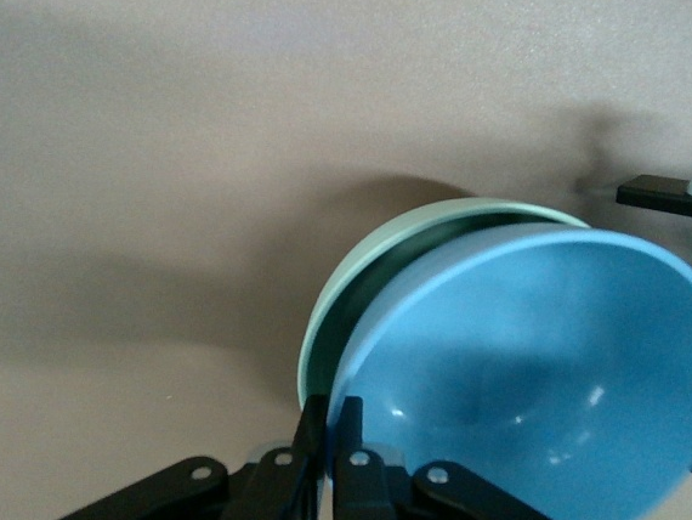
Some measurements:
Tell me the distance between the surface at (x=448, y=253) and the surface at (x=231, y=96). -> Approximately 104 millimeters.
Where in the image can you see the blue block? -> I can't see the blue block here.
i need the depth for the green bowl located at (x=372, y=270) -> Approximately 176 millimeters.
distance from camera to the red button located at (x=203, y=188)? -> I don't see the red button anywhere in the frame.
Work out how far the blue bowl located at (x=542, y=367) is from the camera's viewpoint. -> Approximately 187 millimeters.
